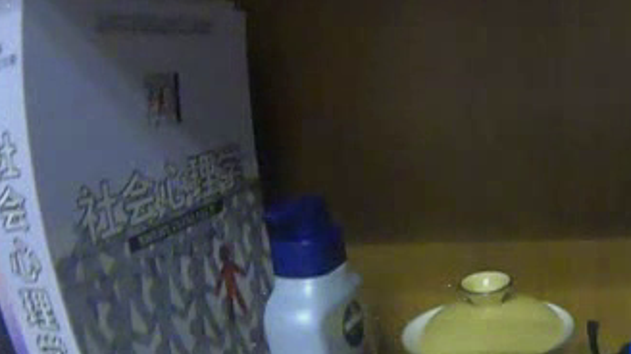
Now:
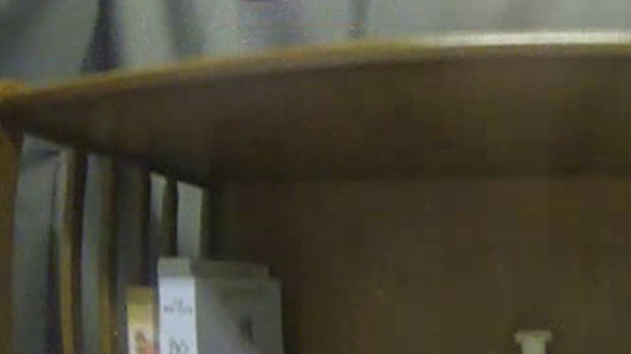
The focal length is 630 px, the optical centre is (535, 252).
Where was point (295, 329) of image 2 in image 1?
[275, 97]
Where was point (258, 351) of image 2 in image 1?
[195, 136]
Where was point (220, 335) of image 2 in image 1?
[99, 110]
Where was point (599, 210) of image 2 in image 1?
out of view
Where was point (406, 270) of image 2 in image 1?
out of view
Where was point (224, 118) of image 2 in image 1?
out of view
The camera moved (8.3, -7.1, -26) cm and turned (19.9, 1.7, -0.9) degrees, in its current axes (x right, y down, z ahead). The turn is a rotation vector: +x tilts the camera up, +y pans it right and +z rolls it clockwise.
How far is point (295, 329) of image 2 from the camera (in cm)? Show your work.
In image 1: (275, 97)
Lens distortion: too large to triangulate
Depth by eye ≈ 62.3 cm
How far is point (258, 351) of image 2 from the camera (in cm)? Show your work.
In image 1: (195, 136)
Lens distortion: too large to triangulate
Depth by eye ≈ 52.0 cm
